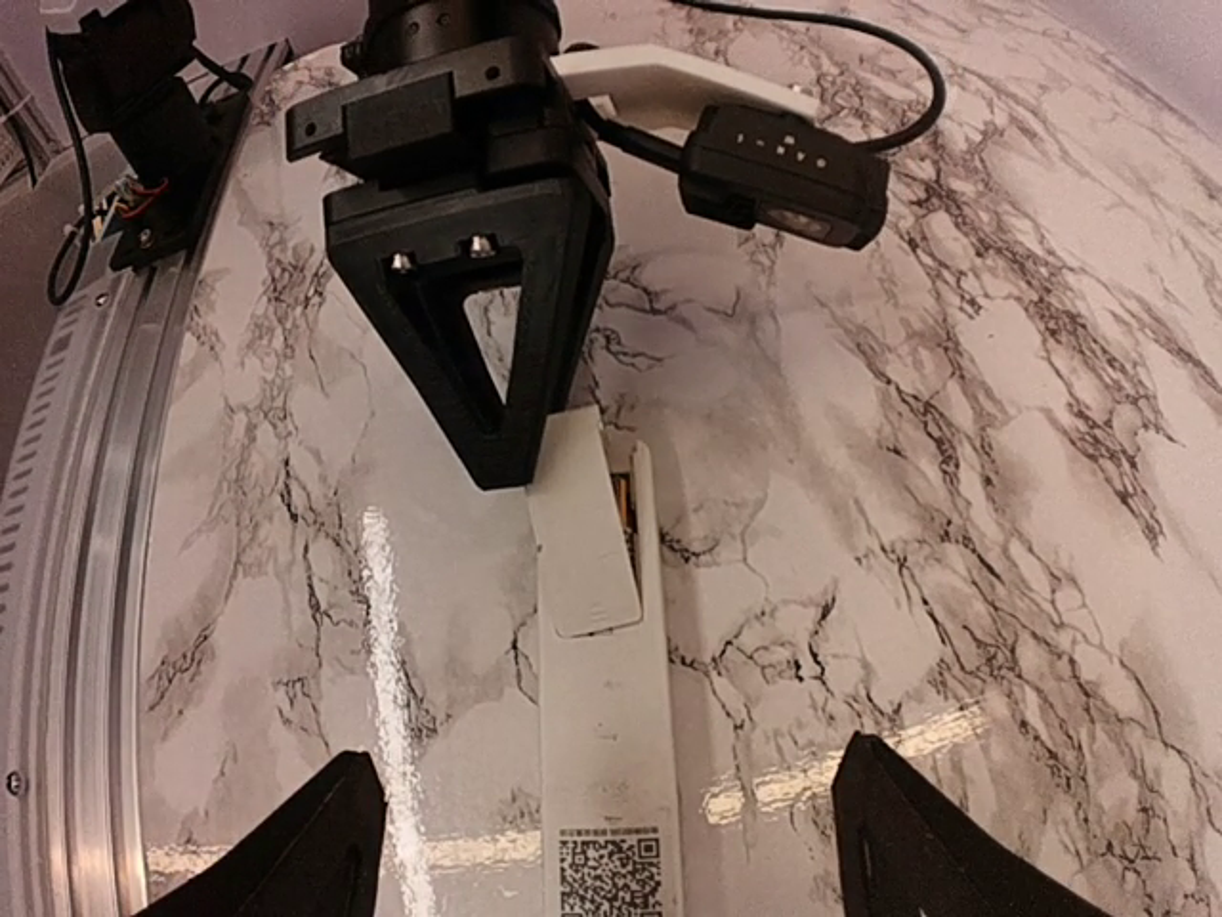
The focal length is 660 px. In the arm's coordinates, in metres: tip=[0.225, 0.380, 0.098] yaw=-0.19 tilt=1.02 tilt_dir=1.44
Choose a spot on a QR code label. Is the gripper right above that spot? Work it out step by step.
QR code label: at (608, 868)
Spot straight below the gripper: (632, 796)
Error right in the image ≈ -0.006 m
Error up in the image ≈ -0.020 m
Image right, in the arm's axes = (cos(yaw), sin(yaw)) = (cos(-0.19), sin(-0.19)) = (0.982, -0.189)
Image up, in the arm's axes = (-sin(yaw), cos(yaw)) = (0.189, 0.982)
Move = error right × image right + error up × image up = -0.006 × (0.982, -0.189) + (-0.020) × (0.189, 0.982) = (-0.010, -0.019) m
Goal = tip + move = (0.225, 0.380) + (-0.010, -0.019) = (0.215, 0.361) m
Distance to move = √((-0.010)² + (-0.019)²) = 0.021 m
Lined up (within 0.02 m)? 0.021 ≥ 0.02, so no
